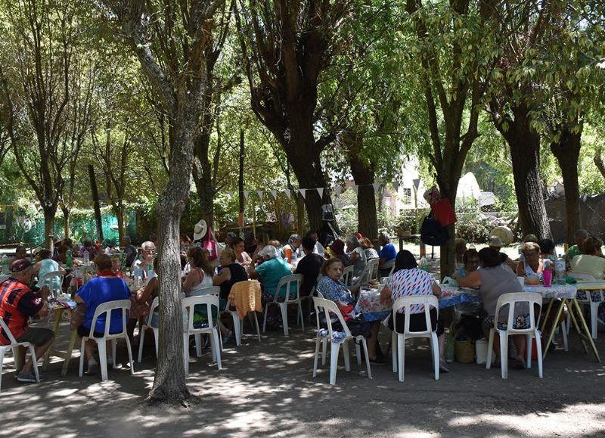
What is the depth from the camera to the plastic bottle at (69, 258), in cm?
1255.5
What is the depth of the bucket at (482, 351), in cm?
757.8
